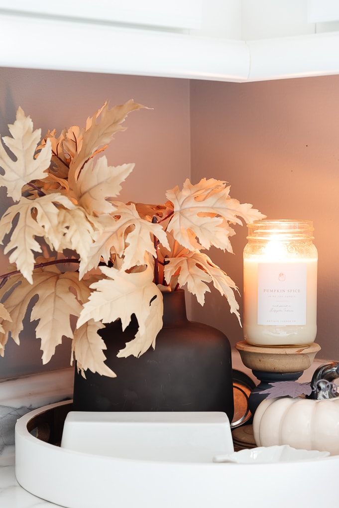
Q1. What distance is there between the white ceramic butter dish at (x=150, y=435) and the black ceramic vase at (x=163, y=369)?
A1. 7.9 cm

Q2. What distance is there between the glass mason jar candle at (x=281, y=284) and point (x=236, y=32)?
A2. 27.5 cm

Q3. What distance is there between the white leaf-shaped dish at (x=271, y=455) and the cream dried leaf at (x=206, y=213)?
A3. 26.7 cm

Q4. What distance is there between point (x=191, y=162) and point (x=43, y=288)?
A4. 39.7 cm

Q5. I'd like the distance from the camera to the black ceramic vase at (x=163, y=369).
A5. 94.0 cm

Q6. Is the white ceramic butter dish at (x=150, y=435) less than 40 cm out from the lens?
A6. no

